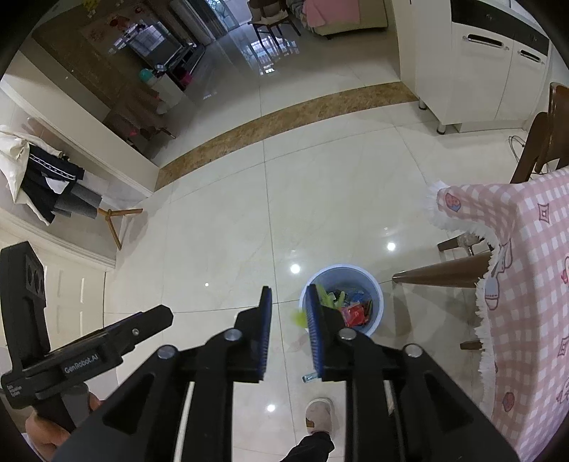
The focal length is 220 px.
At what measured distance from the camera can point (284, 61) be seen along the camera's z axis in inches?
65.56

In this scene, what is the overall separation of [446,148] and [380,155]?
39.1cm

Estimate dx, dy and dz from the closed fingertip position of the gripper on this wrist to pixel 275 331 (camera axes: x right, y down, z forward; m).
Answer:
(-0.051, 0.361, 0.750)

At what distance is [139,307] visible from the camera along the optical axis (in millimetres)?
1228

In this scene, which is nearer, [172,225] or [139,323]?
[139,323]

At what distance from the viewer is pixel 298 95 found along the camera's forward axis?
135.3 centimetres

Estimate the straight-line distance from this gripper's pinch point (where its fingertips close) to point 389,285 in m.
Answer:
0.78

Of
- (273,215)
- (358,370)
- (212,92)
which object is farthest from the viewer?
(212,92)

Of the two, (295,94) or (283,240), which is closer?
(283,240)

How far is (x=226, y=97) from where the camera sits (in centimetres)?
172.1

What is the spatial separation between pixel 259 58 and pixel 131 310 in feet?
9.33

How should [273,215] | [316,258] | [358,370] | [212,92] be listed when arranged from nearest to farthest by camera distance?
[358,370], [316,258], [273,215], [212,92]

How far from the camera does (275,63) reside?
170.4 cm

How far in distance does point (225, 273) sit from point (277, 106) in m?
1.20

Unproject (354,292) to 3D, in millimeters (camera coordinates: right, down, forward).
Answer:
(248, 202, 769)

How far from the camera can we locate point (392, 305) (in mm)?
752

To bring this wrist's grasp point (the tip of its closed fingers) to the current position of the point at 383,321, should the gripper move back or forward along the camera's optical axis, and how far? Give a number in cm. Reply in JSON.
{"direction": "forward", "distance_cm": 61.5}

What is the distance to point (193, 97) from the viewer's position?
2.08 meters

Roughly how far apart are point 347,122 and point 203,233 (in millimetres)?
1060

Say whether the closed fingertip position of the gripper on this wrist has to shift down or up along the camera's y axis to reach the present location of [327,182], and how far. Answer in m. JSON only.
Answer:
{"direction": "up", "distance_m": 0.306}

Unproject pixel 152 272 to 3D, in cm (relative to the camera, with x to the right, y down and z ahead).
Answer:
(-91.8, 23.2, 127.3)

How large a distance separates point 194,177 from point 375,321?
1.43 meters

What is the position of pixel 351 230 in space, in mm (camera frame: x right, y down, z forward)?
(275, -32, 912)

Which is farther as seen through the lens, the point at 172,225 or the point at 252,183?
the point at 172,225

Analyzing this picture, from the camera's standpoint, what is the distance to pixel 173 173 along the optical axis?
1554 millimetres

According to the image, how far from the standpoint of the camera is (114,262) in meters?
1.56

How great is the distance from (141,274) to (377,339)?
1.52 metres
